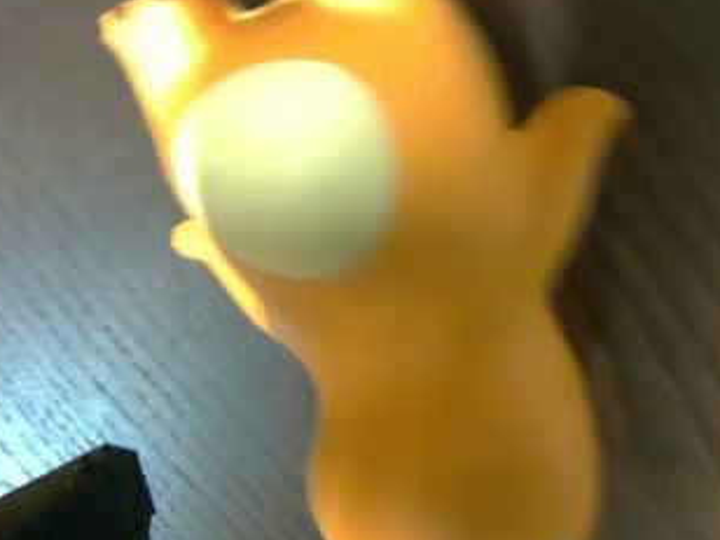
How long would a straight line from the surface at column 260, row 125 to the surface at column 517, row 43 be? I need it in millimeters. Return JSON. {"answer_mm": 90}
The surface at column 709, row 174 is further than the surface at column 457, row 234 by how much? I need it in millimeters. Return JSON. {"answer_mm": 61}
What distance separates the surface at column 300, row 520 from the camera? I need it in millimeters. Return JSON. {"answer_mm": 202}
